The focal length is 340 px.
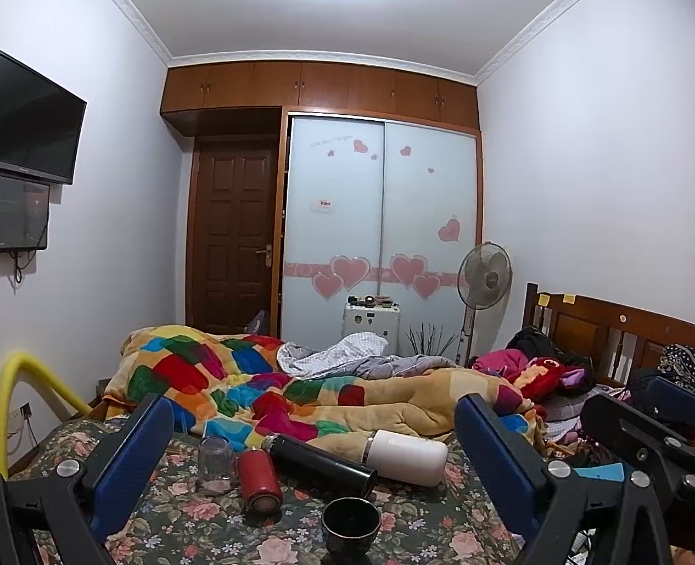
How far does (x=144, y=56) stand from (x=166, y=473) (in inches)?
99.92

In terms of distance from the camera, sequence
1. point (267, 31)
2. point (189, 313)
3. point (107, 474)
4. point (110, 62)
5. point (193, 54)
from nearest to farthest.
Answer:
point (107, 474), point (110, 62), point (267, 31), point (193, 54), point (189, 313)

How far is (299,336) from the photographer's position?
7.996 ft

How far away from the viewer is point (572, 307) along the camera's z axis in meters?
1.357

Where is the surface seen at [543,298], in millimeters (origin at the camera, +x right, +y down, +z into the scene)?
(1058, 71, 1600)

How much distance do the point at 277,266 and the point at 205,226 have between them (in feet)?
3.363

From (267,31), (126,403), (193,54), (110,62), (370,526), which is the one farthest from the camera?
(193,54)

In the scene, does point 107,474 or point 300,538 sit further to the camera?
point 300,538

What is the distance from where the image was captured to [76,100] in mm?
1033

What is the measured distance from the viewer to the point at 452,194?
8.077 ft

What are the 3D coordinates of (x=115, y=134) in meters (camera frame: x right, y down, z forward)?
(-1.385, -0.941, 1.558)

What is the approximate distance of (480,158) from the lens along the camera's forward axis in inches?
96.24

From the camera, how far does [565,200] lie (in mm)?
1472

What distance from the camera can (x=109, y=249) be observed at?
66.49 inches

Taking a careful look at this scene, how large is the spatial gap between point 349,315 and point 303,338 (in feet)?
1.598

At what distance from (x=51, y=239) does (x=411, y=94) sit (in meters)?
2.583

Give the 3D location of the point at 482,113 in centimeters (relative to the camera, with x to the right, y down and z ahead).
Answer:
(112.6, -137.5, 235.0)

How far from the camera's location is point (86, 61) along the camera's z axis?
1.068 metres

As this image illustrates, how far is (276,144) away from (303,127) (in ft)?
2.109

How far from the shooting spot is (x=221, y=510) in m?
0.405

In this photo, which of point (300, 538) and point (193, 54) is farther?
point (193, 54)

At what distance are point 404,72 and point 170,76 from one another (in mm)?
1891

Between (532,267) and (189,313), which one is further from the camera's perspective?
(189,313)
